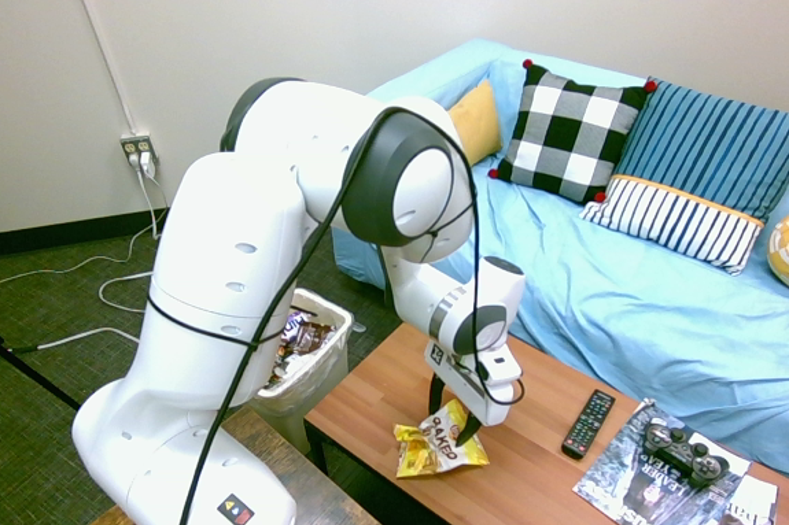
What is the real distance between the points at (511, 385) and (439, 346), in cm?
16.1
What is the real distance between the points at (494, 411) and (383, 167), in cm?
56.7
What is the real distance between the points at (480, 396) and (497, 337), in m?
0.126
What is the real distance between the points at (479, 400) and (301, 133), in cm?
58.4
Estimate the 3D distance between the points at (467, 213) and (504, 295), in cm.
26.7
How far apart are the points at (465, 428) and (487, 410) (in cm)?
8.4
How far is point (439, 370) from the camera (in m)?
0.971
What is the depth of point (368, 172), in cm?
38.2
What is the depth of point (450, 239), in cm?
57.4
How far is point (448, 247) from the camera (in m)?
0.584
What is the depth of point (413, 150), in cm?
38.0
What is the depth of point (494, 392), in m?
0.843
